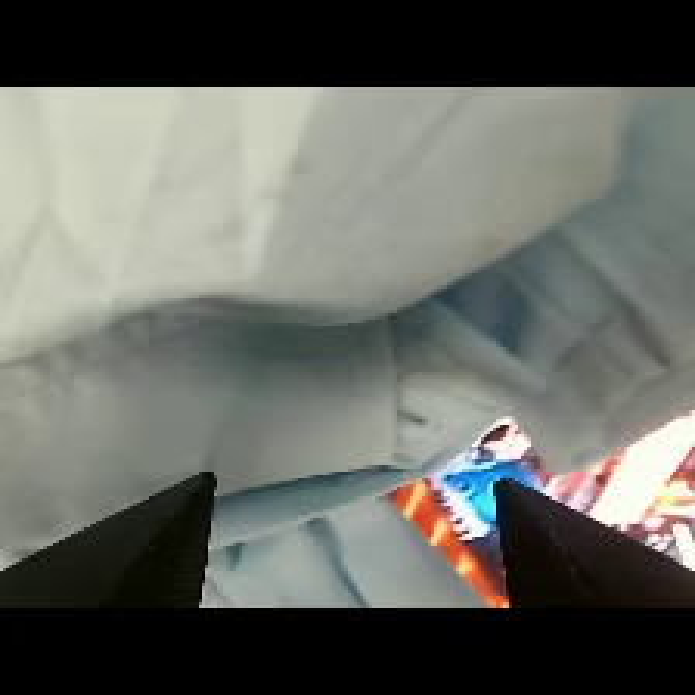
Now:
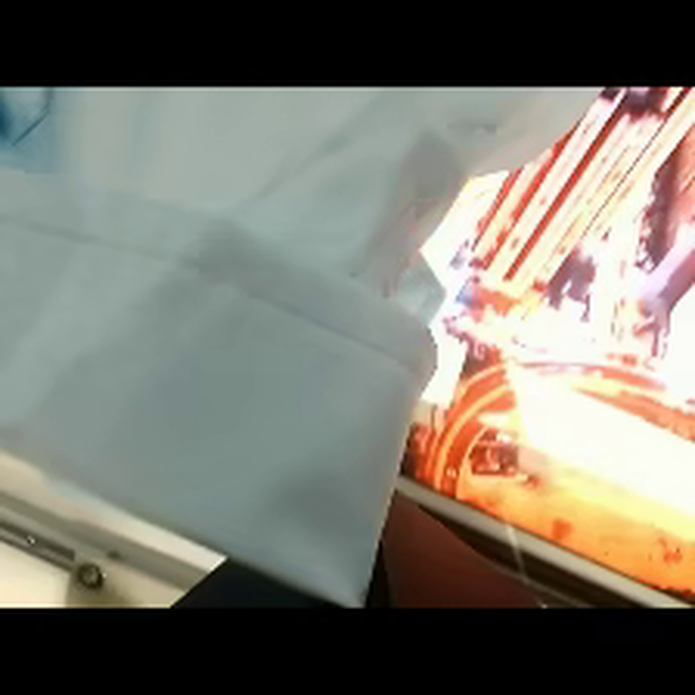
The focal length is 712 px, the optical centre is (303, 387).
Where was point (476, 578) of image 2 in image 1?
on the gripper
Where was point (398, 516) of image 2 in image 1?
on the gripper
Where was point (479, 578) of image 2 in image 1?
on the gripper
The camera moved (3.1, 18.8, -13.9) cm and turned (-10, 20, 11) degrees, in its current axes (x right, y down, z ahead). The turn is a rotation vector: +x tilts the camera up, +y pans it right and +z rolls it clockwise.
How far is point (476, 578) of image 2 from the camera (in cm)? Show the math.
Same point in image 1: it moves with the camera, so can't triangulate
Depth by eye ≈ 11.2 cm
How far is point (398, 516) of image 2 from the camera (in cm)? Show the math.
Same point in image 1: it moves with the camera, so can't triangulate
Depth by eye ≈ 13.9 cm
